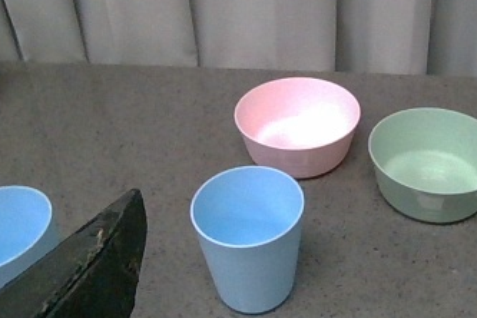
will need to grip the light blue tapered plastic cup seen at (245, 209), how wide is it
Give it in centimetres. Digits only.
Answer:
6.5
